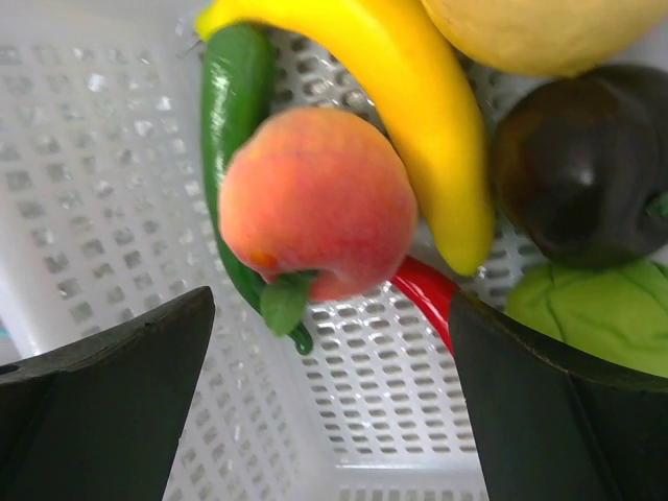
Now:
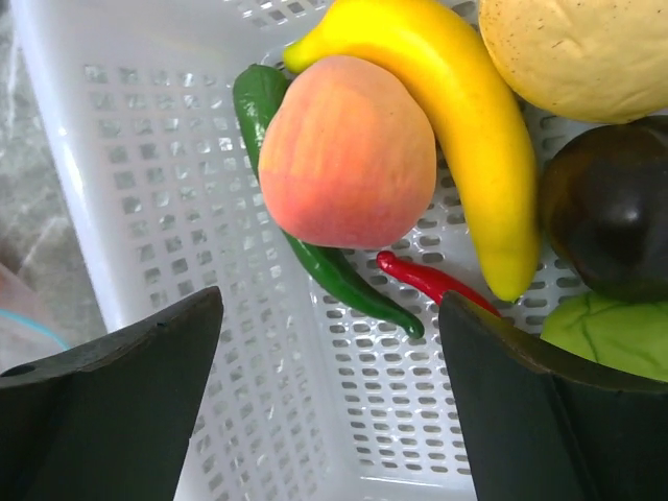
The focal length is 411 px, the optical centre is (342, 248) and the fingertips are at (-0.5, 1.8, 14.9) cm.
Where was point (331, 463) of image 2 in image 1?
[303, 456]
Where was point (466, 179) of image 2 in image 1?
[409, 147]
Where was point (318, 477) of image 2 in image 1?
[291, 472]
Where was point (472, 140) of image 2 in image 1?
[411, 103]
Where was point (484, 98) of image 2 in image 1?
[420, 55]
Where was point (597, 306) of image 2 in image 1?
[560, 278]
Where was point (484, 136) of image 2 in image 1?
[424, 97]
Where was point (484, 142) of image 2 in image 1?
[425, 105]
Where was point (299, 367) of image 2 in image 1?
[258, 363]
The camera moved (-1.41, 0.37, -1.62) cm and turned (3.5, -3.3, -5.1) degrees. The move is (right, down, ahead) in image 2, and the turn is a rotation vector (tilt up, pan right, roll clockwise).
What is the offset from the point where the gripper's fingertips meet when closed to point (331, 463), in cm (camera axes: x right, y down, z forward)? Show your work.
Same point in image 1: (303, 456)
Lens distortion: small
Corrected for the turn = (303, 456) rotated by (-3.5, 3.3, 5.1) degrees = (306, 484)
Parallax in x = 306 − 331 = -25 px
Pixels from centre = 306 − 342 = -36 px
Depth = (focal length × move right − pixels from centre × move ahead) ÷ parallax = (411 × (-1.41) − (-36) × (-1.62)) ÷ (-25) = (-579.51 − 58.32) ÷ (-25) = -637.83 ÷ (-25) = 25.5 cm
Right of the camera ≈ -0.7 cm
Down from the camera ≈ 13.5 cm
From the fingertips = (right, down, depth) − fingertips = (-0.7, 13.5, 25.5) − (-0.5, 1.8, 14.9) = (-0.2, 11.7, 10.6) cm
Would closing now pinch that exact spot? no
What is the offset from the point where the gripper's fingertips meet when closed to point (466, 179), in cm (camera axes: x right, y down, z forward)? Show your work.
Same point in image 1: (409, 147)
Lens distortion: small
Corrected for the turn = (409, 147) rotated by (-3.5, 3.3, 5.1) degrees = (440, 180)
Parallax in x = 440 − 466 = -26 px
Pixels from centre = 440 − 342 = 98 px
Depth = (focal length × move right − pixels from centre × move ahead) ÷ parallax = (411 × (-1.41) − 98 × (-1.62)) ÷ (-26) = (-579.51 − (-158.76)) ÷ (-26) = -420.75 ÷ (-26) = 16.2 cm
Right of the camera = (x − centre x) × depth ÷ focal length = (466 − 342) × 16.2 ÷ 411 = 4.9 cm
Down from the camera = (y − centre y) × depth ÷ focal length = (179 − 248) × 16.2 ÷ 411 = -2.7 cm
From the fingertips = (right, down, depth) − fingertips = (4.9, -2.7, 16.2) − (-0.5, 1.8, 14.9) = (5.4, -4.5, 1.3) cm
Would closing now pinch that exact spot? no
